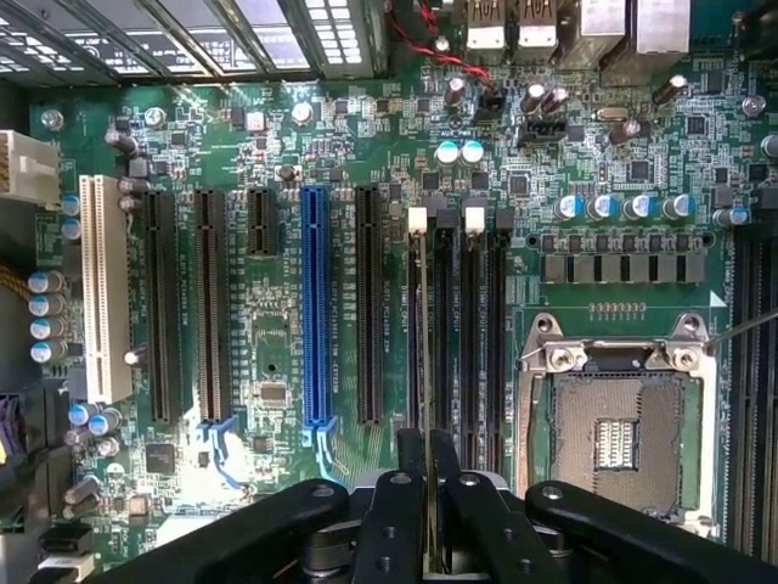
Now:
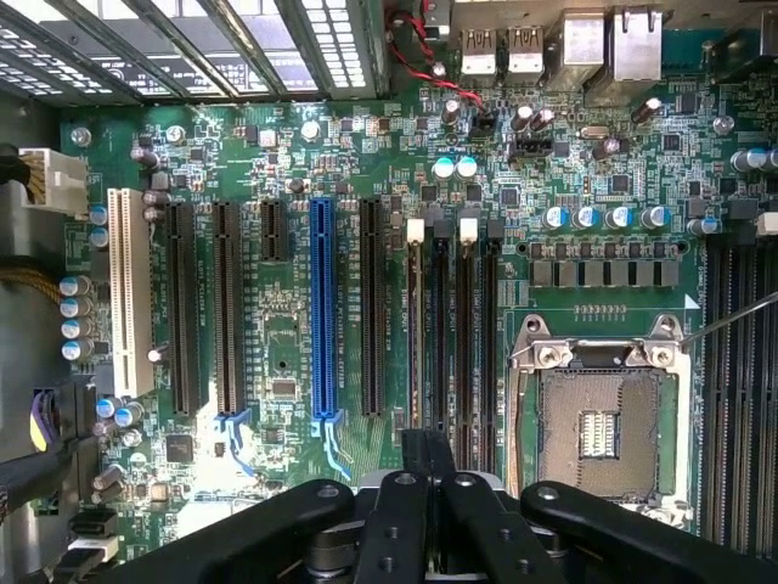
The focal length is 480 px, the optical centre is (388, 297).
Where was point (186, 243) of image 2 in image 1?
[166, 236]
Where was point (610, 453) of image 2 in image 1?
[628, 464]
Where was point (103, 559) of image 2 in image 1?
[77, 578]
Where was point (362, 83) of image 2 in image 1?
[358, 58]
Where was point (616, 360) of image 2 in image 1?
[635, 363]
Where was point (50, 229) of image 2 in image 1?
[19, 220]
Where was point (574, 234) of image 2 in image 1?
[589, 225]
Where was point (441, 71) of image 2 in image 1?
[445, 46]
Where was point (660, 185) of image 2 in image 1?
[684, 172]
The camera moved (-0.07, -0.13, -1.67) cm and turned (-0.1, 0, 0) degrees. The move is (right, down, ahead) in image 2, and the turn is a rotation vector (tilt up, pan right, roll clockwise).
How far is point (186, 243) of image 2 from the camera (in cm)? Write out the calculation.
Same point in image 1: (166, 236)
Lens distortion: small
With the camera's turn undone = (166, 236) rotated by (0.1, 0, 0) degrees = (166, 235)
Shift in x = 166 - 186 = -20 px
Pixels from centre = 166 - 388 = -222 px
Depth = (focal length * move right - pixels from centre * move ahead) / shift = (480 * (-0.07) - (-222) * (-1.67)) / (-20) = (-33.6 - 370.74) / (-20) = -404.34 / (-20) = 20.2 cm
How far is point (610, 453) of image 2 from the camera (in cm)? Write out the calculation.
Same point in image 1: (628, 464)
Lens distortion: small
With the camera's turn undone = (628, 464) rotated by (0.1, 0, 0) degrees = (628, 463)
Shift in x = 628 - 610 = 18 px
Pixels from centre = 628 - 388 = 240 px
Depth = (focal length * move right - pixels from centre * move ahead) / shift = (480 * (-0.07) - 240 * (-1.67)) / 18 = (-33.6 - (-400.8)) / 18 = 367.2 / 18 = 20.4 cm
